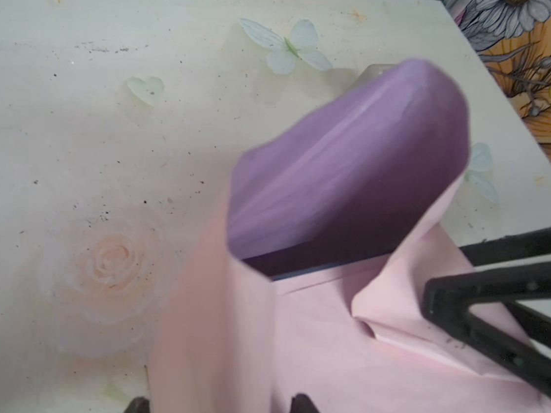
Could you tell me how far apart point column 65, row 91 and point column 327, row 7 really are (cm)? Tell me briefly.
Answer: Approximately 36.1 cm.
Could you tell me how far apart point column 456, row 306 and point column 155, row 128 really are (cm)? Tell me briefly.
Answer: Approximately 24.9 cm.
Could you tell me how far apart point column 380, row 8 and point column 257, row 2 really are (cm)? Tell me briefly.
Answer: Approximately 20.5 cm.
